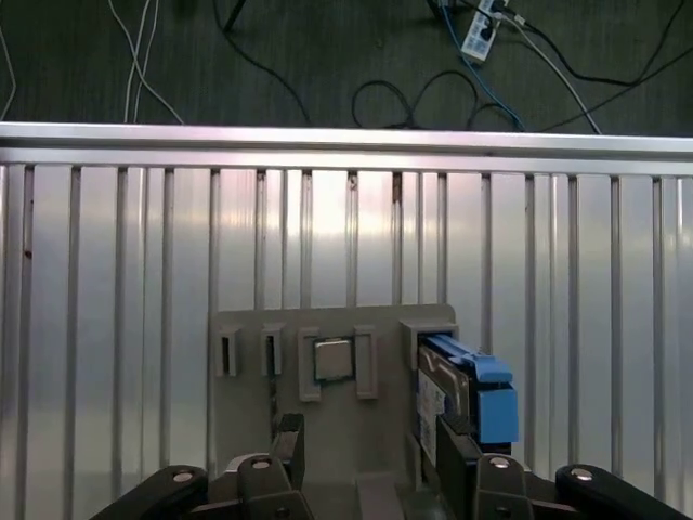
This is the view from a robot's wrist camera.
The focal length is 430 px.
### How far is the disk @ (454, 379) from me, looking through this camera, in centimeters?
24.1 cm.

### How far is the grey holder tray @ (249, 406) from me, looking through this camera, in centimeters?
36.1 cm.

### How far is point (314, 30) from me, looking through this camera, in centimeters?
123.0 cm.

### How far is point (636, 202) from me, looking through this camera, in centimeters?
38.9 cm.

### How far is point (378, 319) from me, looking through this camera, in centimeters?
36.7 cm.

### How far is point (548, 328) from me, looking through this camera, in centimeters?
38.2 cm.

